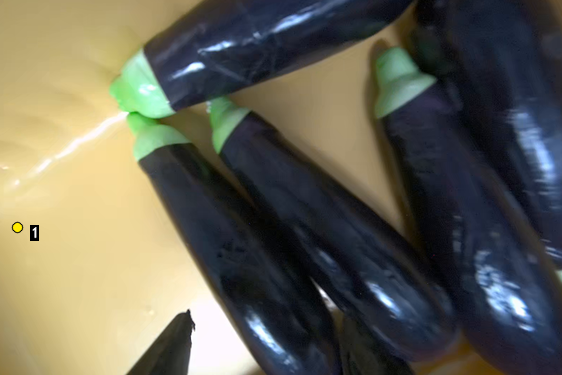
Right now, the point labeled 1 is 16.1 cm from the gripper tips.
